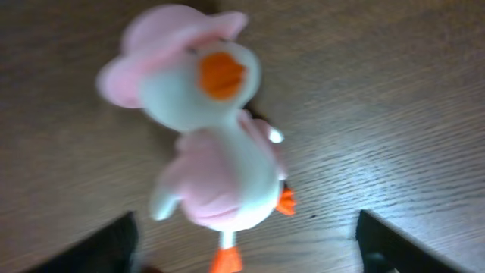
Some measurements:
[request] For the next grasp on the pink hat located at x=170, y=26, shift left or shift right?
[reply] left
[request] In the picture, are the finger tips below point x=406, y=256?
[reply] no
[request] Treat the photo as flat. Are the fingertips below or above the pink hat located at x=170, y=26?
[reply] below
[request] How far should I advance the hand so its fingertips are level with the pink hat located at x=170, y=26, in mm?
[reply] 25 mm
